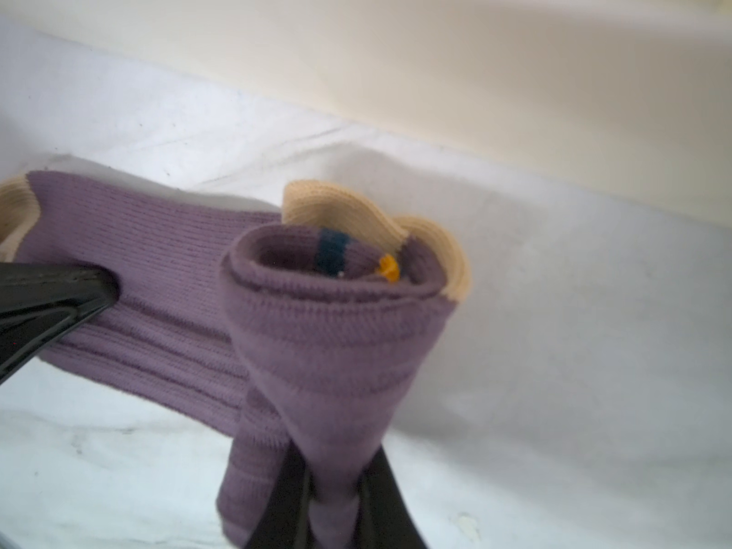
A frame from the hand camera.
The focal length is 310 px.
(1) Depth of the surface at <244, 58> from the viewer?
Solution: 9.1 cm
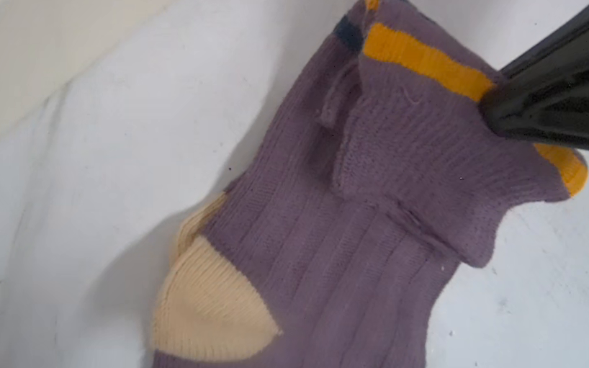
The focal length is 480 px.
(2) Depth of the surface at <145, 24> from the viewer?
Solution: 17.5 cm
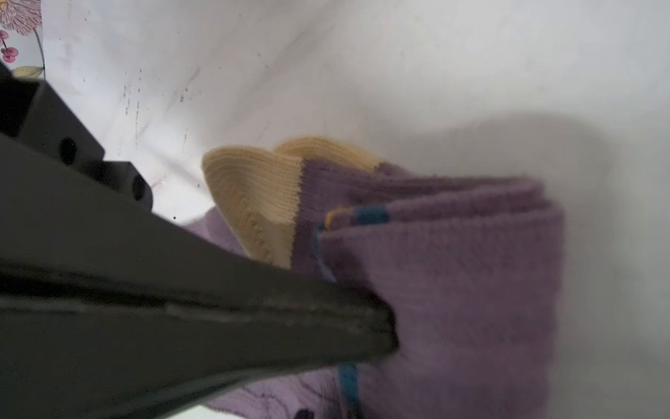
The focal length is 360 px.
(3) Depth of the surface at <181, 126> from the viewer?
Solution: 18.2 cm
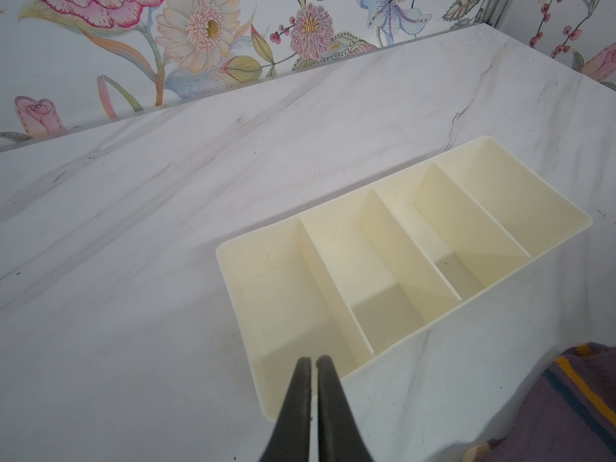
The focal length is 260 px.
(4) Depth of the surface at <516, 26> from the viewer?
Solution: 56.5 cm
